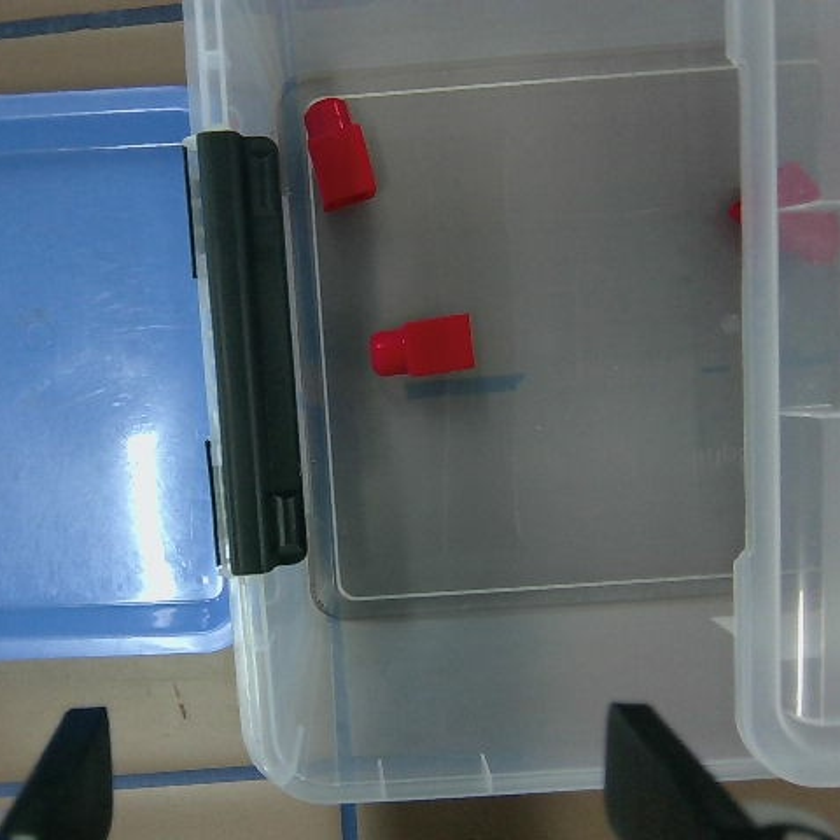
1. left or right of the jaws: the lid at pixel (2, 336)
Left.
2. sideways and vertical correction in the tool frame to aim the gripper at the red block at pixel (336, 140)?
8 millimeters right, then 184 millimeters up.
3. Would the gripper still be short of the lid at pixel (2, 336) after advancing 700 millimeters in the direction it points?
No.
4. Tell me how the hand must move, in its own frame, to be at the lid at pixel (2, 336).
199 millimeters left, then 75 millimeters up, then 356 millimeters forward.
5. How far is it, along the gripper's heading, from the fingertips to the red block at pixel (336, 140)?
315 millimeters.
